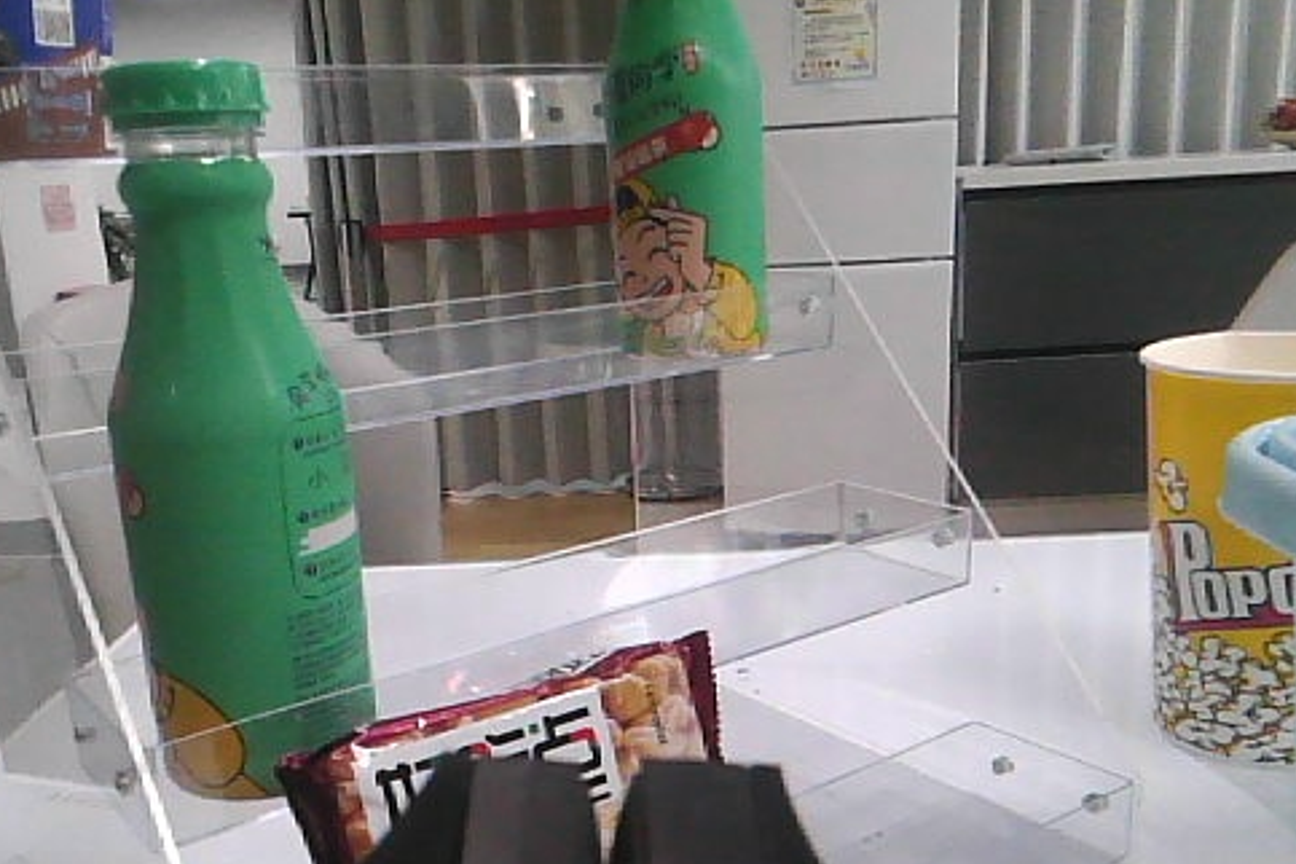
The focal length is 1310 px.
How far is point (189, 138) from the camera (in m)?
0.34
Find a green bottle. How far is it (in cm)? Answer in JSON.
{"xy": [224, 411], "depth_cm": 35.5}
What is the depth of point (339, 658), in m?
0.39
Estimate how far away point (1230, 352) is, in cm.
61.2
